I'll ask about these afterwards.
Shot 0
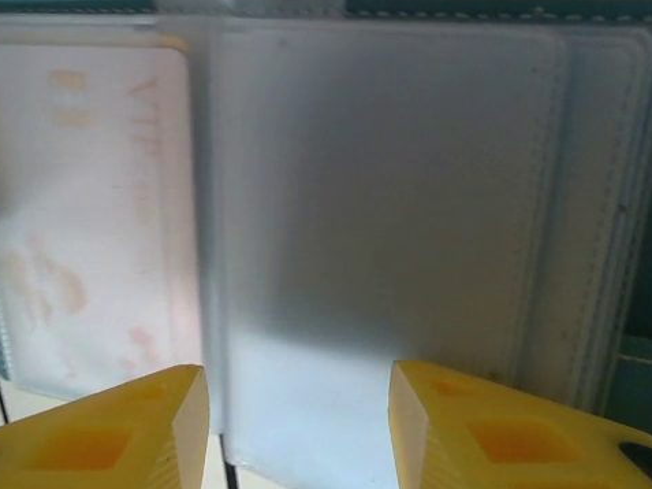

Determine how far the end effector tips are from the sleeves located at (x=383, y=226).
1.3 in.
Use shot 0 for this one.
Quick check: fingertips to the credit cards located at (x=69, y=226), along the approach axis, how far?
1.6 in.
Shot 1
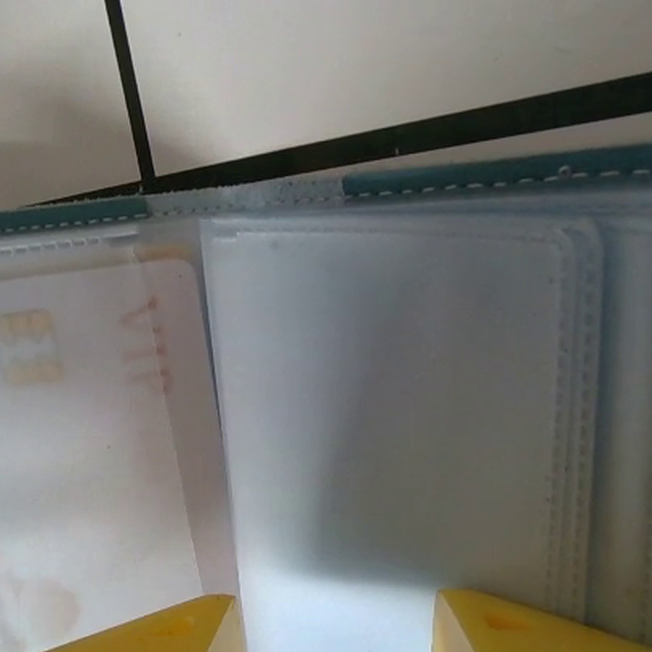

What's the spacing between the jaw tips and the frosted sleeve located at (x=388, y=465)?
1.1 in.
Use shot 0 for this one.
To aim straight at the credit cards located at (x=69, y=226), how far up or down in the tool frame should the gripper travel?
Up by 0.4 in.
